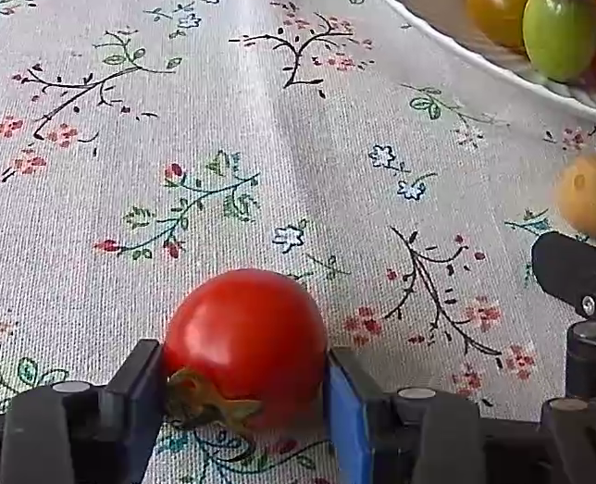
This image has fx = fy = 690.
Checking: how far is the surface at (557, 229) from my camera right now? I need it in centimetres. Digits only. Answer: 21.3
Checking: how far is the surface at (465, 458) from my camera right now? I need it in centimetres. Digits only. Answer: 8.5
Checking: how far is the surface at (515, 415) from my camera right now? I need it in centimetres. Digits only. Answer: 17.0
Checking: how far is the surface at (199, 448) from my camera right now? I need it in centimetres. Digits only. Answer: 15.7
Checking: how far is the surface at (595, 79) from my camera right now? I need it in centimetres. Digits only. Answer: 22.4
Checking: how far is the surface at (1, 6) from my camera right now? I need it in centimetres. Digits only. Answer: 25.4
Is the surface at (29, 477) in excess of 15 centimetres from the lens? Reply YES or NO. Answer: NO
